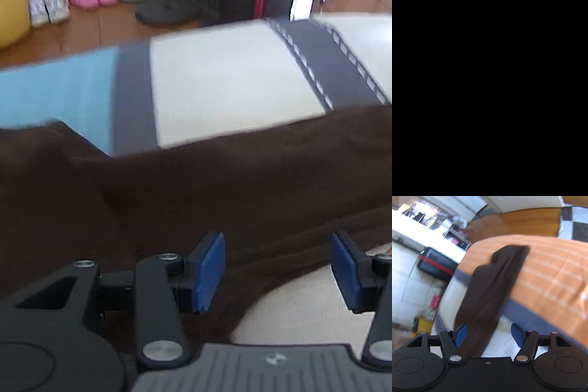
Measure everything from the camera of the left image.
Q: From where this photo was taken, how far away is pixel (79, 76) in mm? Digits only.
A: 308
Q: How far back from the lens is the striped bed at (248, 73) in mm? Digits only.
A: 299
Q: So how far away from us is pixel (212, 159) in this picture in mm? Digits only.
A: 227
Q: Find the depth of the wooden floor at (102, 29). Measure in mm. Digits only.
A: 1195
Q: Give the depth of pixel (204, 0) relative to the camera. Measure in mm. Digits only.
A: 1055
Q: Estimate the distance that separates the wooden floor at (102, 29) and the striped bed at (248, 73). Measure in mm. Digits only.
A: 1070
